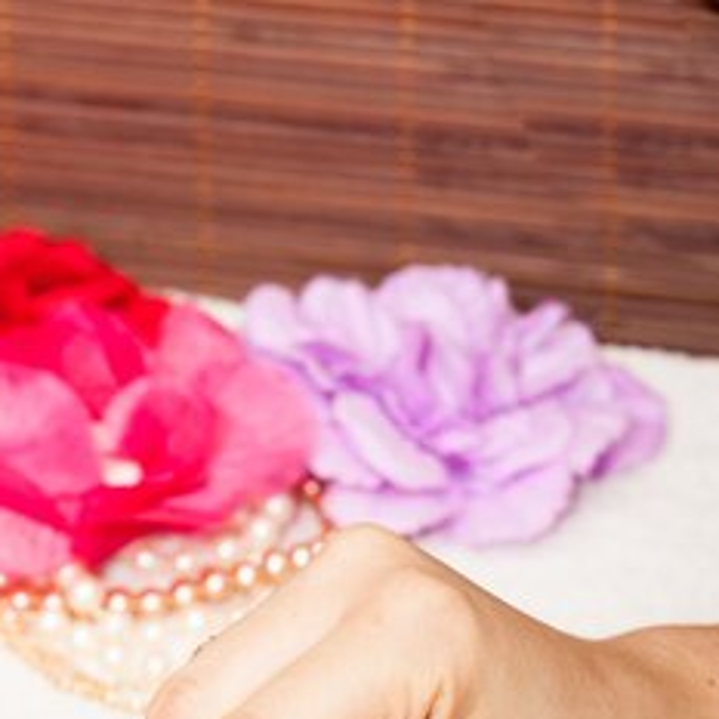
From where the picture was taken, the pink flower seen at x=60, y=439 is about 1113 mm away.
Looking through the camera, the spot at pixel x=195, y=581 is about 1113 mm away.
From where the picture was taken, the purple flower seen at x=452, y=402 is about 1132 mm away.
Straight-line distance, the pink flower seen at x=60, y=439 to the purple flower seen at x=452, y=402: 101 mm.
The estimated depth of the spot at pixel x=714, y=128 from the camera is 1167 mm.
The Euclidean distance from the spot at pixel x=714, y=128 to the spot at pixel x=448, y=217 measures 76 mm.
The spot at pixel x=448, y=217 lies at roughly 1202 mm from the camera.
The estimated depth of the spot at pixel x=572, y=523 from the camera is 1125 mm.
